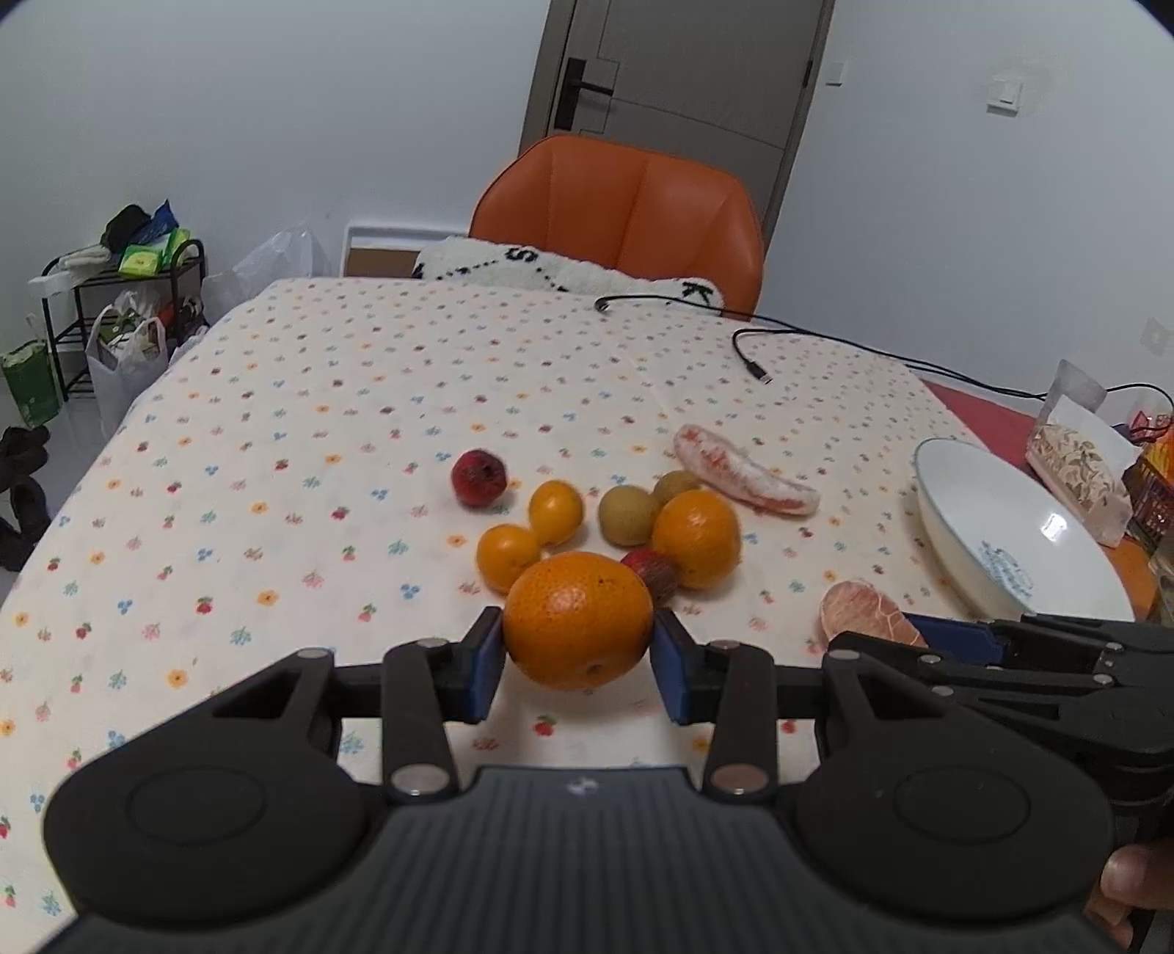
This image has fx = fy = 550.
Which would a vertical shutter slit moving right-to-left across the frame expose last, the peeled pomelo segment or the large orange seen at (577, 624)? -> The large orange
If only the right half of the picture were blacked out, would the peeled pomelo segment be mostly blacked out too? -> Yes
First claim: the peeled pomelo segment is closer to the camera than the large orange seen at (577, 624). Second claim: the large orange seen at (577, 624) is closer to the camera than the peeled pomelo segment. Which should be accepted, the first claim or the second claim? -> The second claim
